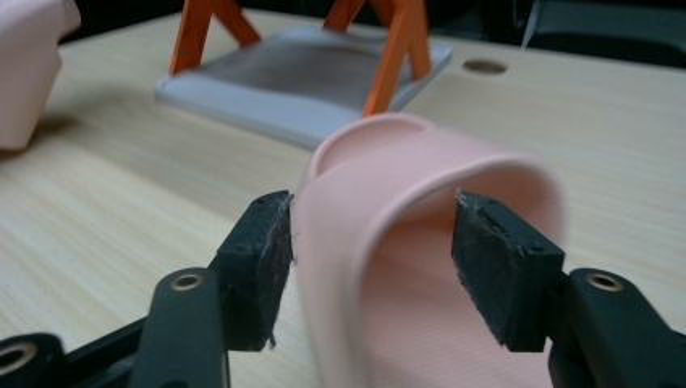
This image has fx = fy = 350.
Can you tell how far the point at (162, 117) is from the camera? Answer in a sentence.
It's about 13.0 inches away.
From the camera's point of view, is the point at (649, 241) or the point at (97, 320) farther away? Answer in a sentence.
My answer is the point at (649, 241).
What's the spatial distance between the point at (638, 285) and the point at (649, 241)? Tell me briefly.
approx 1.5 inches
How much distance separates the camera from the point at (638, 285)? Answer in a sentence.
I'd estimate 6.8 inches.
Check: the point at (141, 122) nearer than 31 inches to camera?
Yes.
